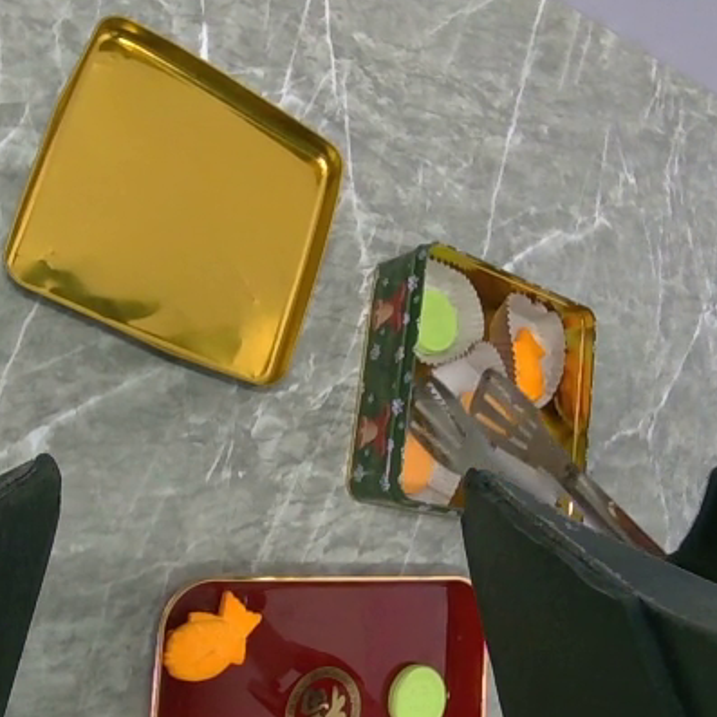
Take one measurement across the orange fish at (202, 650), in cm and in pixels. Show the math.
Actual size ≈ 5.3 cm
Edges: (177, 676), (245, 608)
Size in pixels = sqrt((245 - 177)^2 + (676 - 608)^2) = 96 px
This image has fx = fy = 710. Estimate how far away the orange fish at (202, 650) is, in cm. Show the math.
Distance = focal length * actual size / size in pixels = 710 * 5.3 / 96 = 39.2 cm
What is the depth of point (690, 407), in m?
0.676
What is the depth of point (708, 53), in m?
0.697
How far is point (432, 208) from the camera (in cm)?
52.9
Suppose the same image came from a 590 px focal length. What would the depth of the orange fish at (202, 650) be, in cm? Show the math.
Distance = focal length * actual size / size in pixels = 590 * 5.3 / 96 = 32.6 cm
